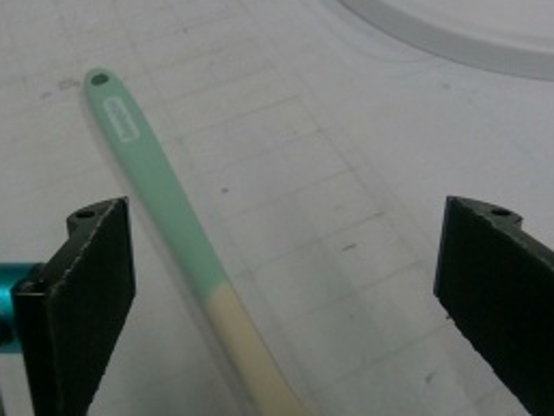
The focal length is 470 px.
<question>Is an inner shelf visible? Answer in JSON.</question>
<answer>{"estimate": false}</answer>
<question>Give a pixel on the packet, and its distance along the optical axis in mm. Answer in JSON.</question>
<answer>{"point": null, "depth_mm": null}</answer>
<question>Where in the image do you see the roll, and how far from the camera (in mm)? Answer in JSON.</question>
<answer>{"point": null, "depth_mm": null}</answer>
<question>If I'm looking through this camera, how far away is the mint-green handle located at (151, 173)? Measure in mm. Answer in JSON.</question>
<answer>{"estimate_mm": 157}</answer>
